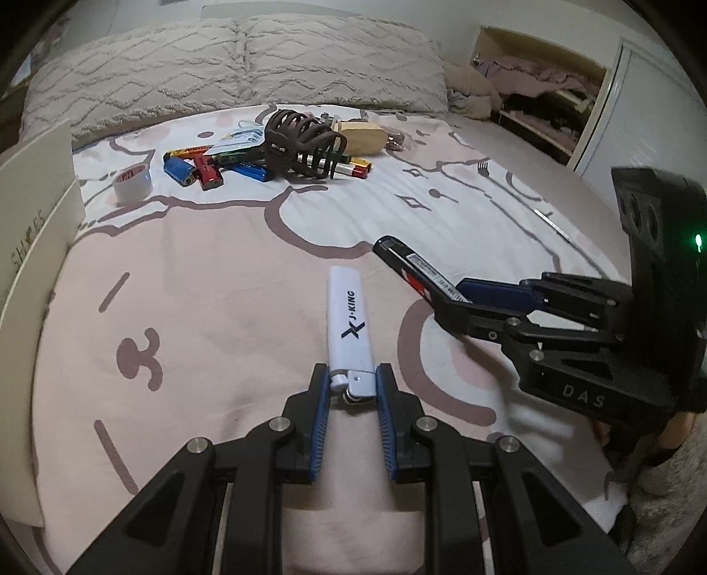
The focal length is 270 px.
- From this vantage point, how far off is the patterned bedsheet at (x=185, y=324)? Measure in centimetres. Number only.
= 12.5
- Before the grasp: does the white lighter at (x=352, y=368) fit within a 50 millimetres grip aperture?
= yep
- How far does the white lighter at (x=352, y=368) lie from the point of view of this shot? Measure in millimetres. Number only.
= 117
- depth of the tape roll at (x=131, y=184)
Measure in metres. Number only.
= 0.179
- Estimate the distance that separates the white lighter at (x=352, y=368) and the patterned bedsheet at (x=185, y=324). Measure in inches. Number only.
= 3.5
